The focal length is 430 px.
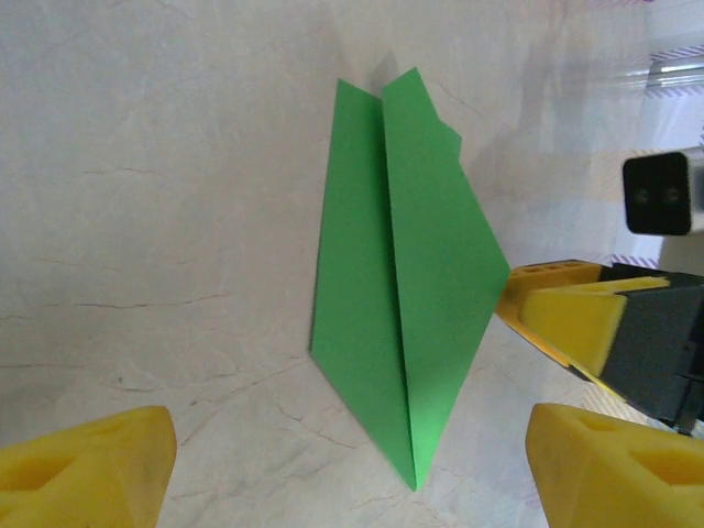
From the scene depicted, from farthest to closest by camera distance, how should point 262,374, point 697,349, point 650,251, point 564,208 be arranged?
point 650,251, point 564,208, point 697,349, point 262,374

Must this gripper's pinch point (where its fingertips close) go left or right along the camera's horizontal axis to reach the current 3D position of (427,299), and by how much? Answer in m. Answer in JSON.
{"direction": "right", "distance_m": 0.037}

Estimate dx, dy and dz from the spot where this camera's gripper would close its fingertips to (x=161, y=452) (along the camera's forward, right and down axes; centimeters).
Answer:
(-0.5, -3.9, 0.3)

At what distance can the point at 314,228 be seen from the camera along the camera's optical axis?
158 mm

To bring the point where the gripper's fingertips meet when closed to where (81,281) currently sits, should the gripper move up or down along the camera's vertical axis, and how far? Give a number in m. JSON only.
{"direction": "up", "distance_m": 0.031}

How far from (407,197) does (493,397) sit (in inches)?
8.45

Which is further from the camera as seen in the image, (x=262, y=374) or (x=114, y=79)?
(x=262, y=374)

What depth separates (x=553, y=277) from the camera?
0.734 feet

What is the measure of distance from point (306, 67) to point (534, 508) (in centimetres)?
54.2

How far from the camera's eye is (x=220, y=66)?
0.394ft

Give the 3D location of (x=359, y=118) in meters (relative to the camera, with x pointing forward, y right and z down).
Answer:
(0.166, 0.005, -0.057)

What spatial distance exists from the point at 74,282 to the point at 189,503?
0.260ft

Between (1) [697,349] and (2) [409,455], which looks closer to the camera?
(1) [697,349]

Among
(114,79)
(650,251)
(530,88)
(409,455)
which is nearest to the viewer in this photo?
(114,79)

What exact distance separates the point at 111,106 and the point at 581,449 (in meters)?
0.121

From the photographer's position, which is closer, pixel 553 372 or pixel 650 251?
pixel 553 372

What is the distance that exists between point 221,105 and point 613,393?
0.184m

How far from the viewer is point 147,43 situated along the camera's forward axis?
0.344 ft

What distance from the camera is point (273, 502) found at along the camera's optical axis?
162 mm

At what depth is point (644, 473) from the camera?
0.206 ft

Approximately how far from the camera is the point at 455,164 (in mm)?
192

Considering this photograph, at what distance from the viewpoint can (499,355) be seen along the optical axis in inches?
12.88

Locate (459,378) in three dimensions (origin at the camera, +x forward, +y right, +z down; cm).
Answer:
(22.2, 5.8, 5.8)

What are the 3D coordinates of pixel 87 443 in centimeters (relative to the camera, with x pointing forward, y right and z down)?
(7.3, -4.4, 3.1)

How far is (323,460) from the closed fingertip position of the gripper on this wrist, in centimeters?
10.1

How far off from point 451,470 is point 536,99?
0.266 m

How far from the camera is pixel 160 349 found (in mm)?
119
